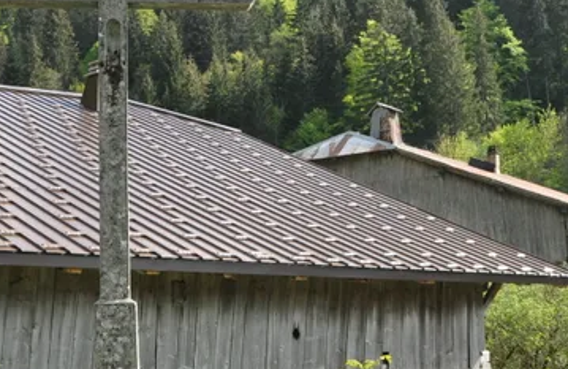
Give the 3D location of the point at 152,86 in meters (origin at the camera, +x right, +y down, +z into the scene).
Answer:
(-11.19, -8.42, 76.39)

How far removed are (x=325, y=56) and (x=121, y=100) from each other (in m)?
68.5

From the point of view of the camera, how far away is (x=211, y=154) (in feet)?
55.8

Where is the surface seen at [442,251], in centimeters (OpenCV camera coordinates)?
(257, 108, 1430)

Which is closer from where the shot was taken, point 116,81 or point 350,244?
point 116,81

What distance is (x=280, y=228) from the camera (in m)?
13.2

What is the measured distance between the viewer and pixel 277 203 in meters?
14.6

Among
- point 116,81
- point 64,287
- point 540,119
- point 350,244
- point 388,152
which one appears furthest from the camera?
point 540,119

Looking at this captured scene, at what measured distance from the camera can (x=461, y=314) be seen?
14.7 metres

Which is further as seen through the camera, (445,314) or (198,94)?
(198,94)

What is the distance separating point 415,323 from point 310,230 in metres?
2.29

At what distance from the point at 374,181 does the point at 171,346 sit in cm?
2487

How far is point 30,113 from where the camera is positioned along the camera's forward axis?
16.3m

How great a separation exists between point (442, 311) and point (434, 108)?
51305 mm

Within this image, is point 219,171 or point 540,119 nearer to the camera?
point 219,171

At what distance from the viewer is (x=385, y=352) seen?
13.5 m

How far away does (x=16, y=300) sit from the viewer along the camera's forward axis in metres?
10.7

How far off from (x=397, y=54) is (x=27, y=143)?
179ft

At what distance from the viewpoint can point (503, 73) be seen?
76769 millimetres

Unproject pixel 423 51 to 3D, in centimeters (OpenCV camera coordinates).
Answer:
(1073, -1025, 6741)

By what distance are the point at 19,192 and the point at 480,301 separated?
764cm

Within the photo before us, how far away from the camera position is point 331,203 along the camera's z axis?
50.8 ft

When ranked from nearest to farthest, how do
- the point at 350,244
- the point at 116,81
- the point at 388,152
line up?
the point at 116,81
the point at 350,244
the point at 388,152
